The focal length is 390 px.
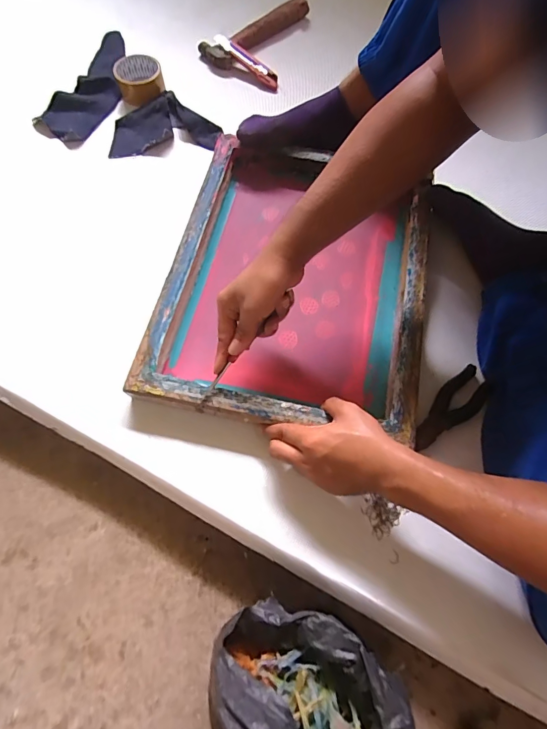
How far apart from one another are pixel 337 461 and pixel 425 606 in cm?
18.7

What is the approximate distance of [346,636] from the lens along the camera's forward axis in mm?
402

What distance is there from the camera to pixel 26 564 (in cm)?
52.5

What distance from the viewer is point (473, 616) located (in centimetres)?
45.1

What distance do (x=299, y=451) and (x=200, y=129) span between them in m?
0.565

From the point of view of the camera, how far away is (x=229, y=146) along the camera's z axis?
23.35 inches

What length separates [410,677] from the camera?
1.596 ft

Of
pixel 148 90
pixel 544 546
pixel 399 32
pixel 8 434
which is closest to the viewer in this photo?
pixel 544 546

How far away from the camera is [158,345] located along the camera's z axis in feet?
1.659

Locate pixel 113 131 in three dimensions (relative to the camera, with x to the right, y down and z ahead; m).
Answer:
(-0.279, -0.412, 0.639)

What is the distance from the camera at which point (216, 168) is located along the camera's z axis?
581mm

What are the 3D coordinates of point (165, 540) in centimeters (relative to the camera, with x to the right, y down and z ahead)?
(-13.9, 22.3, 54.0)

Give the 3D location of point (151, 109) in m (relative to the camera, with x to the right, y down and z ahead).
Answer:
(-0.217, -0.461, 0.648)

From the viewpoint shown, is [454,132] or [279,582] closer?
[454,132]

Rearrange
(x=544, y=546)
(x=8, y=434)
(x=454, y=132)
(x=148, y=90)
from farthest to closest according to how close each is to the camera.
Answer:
1. (x=148, y=90)
2. (x=8, y=434)
3. (x=454, y=132)
4. (x=544, y=546)

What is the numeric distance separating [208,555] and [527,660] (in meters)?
0.367

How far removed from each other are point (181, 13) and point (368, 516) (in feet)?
3.656

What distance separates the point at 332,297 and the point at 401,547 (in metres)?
0.327

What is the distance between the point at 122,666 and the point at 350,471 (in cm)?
35.6

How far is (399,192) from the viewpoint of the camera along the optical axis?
0.409 metres

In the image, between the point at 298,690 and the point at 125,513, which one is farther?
the point at 125,513

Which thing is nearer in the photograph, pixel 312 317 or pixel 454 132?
pixel 454 132

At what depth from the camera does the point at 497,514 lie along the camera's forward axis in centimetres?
35.5
